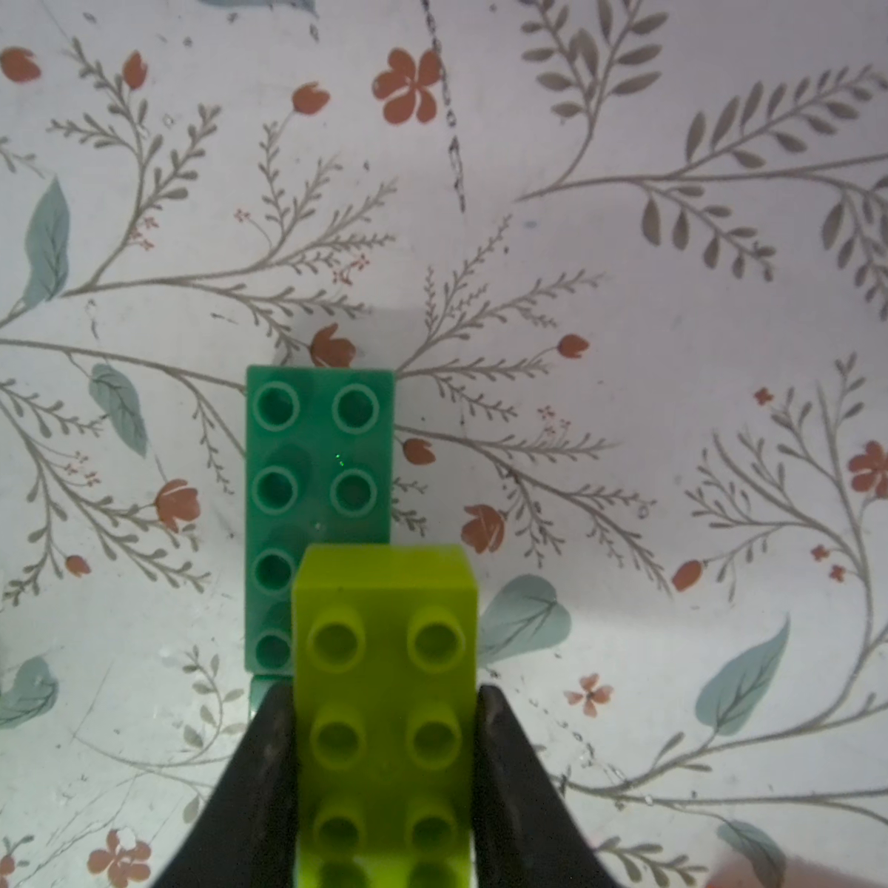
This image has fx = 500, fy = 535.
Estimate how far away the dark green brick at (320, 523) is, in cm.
10.3
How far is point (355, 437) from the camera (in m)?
0.103
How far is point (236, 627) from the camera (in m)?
0.130
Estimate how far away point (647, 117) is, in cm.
11.7
